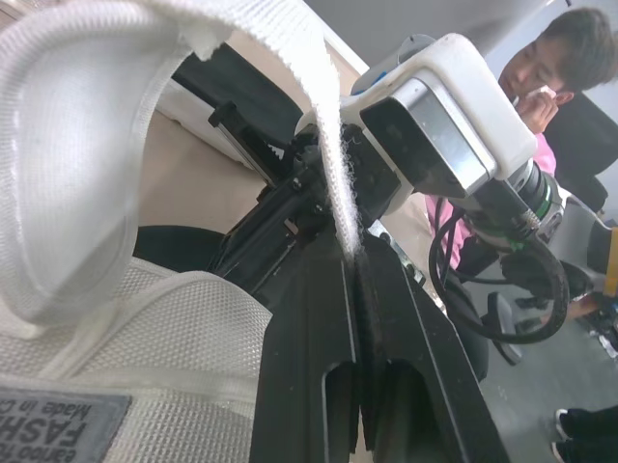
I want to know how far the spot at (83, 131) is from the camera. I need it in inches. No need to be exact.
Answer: 3 in
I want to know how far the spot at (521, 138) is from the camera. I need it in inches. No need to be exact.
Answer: 4 in
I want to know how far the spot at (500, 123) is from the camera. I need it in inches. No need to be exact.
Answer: 4 in
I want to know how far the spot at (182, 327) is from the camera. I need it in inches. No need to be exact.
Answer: 4 in
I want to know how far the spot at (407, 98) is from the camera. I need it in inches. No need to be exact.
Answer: 4 in
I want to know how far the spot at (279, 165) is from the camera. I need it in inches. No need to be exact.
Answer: 7 in
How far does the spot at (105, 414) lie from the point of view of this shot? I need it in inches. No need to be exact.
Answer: 3 in
